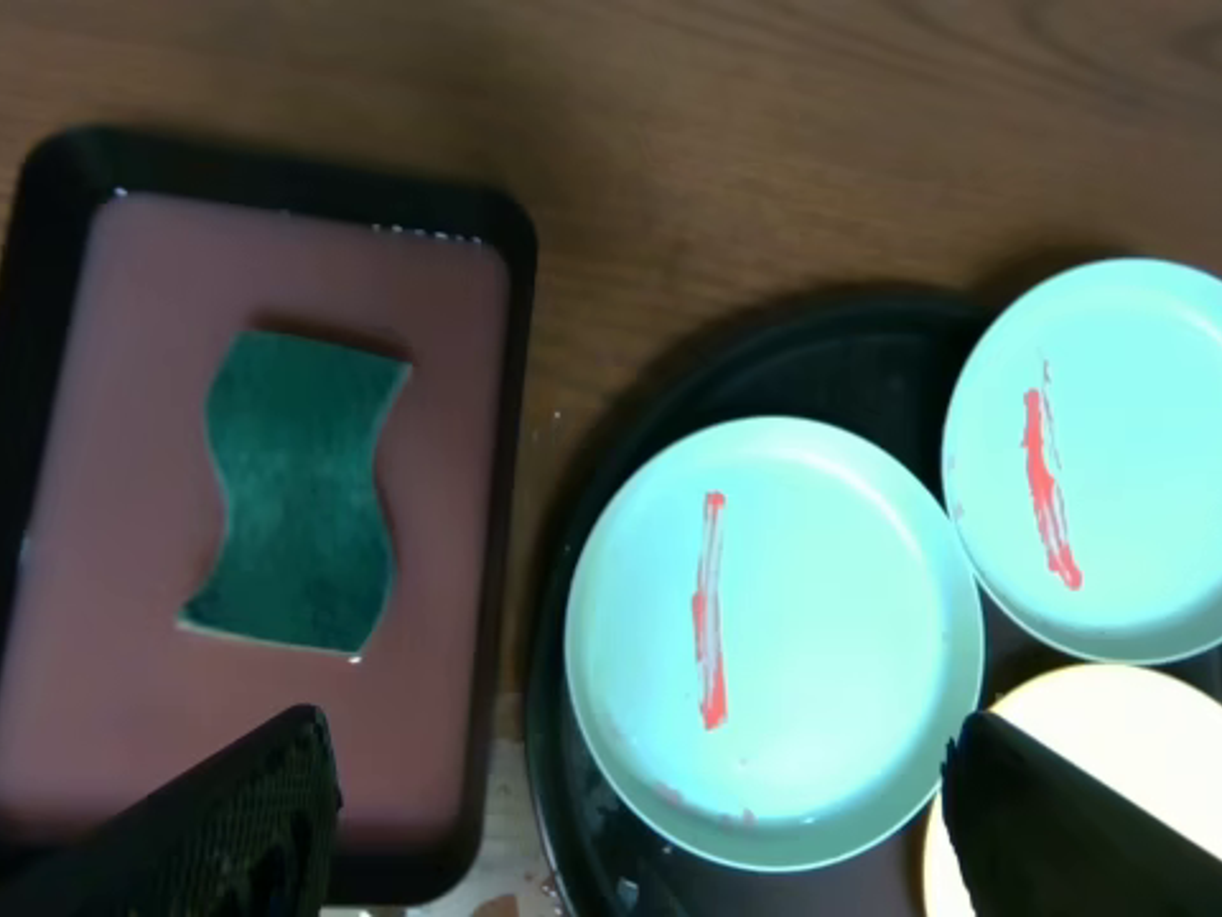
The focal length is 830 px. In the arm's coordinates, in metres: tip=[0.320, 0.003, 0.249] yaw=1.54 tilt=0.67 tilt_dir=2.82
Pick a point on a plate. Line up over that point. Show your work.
Plate: at (775, 627)
Spot straight below the gripper: (501, 652)
Gap right in the picture ≈ 0.119 m
Gap up in the picture ≈ 0.010 m
Picture right, in the arm's axes = (cos(yaw), sin(yaw)) = (cos(1.54), sin(1.54)) = (0.031, 1.000)
Picture up, in the arm's axes = (-sin(yaw), cos(yaw)) = (-1.000, 0.031)
Move = gap right × picture right + gap up × picture up = 0.119 × (0.031, 1.000) + 0.010 × (-1.000, 0.031) = (-0.006, 0.119) m
New position = tip + move = (0.320, 0.003) + (-0.006, 0.119) = (0.314, 0.122) m
Distance to move = √((-0.006)² + 0.119²) = 0.119 m
Lined up before moving (within 0.02 m)? 0.119 ≥ 0.02, so no
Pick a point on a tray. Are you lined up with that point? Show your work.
Tray: at (854, 365)
Spot straight below the gripper: (501, 652)
Gap right in the picture ≈ 0.159 m
Gap up in the picture ≈ 0.132 m
Picture right, in the arm's axes = (cos(yaw), sin(yaw)) = (cos(1.54), sin(1.54)) = (0.031, 1.000)
Picture up, in the arm's axes = (-sin(yaw), cos(yaw)) = (-1.000, 0.031)
Move = gap right × picture right + gap up × picture up = 0.159 × (0.031, 1.000) + 0.132 × (-1.000, 0.031) = (-0.127, 0.163) m
New position = tip + move = (0.320, 0.003) + (-0.127, 0.163) = (0.193, 0.166) m
Distance to move = √((-0.127)² + 0.163²) = 0.207 m
Lined up (within 0.02 m)? 0.207 ≥ 0.02, so no
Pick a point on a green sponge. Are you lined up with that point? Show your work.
Green sponge: at (294, 594)
Spot straight below the gripper: (501, 652)
Gap right in the picture ≈ -0.077 m
Gap up in the picture ≈ 0.021 m
Picture right, in the arm's axes = (cos(yaw), sin(yaw)) = (cos(1.54), sin(1.54)) = (0.031, 1.000)
Picture up, in the arm's axes = (-sin(yaw), cos(yaw)) = (-1.000, 0.031)
Move = gap right × picture right + gap up × picture up = -0.077 × (0.031, 1.000) + 0.021 × (-1.000, 0.031) = (-0.023, -0.076) m
New position = tip + move = (0.320, 0.003) + (-0.023, -0.076) = (0.297, -0.073) m
Distance to move = √((-0.023)² + (-0.076)²) = 0.079 m
Lined up (within 0.02 m)? 0.079 ≥ 0.02, so no
